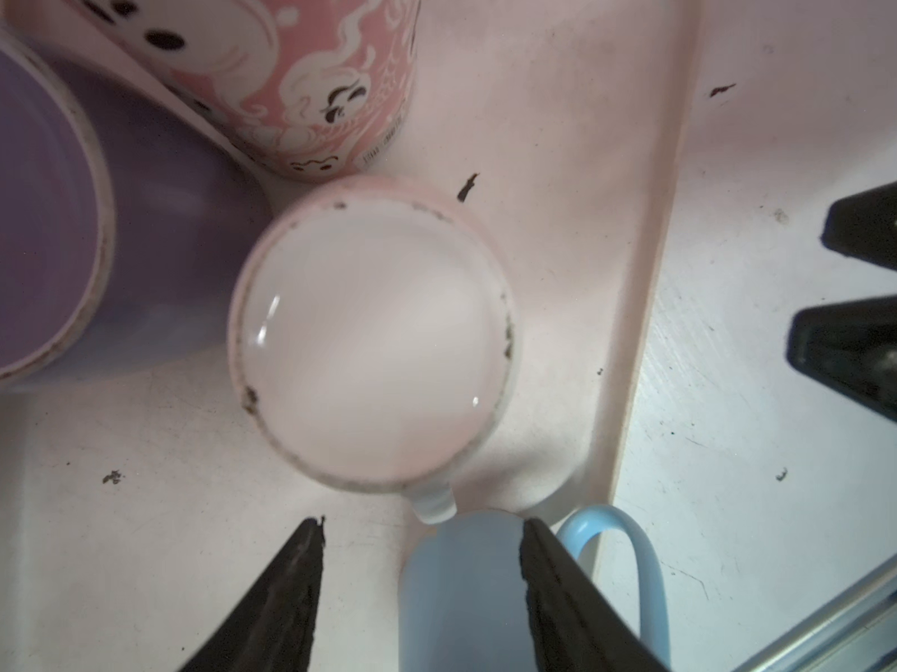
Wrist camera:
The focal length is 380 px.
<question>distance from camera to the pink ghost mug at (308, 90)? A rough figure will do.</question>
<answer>Roughly 9 cm from the viewpoint.</answer>
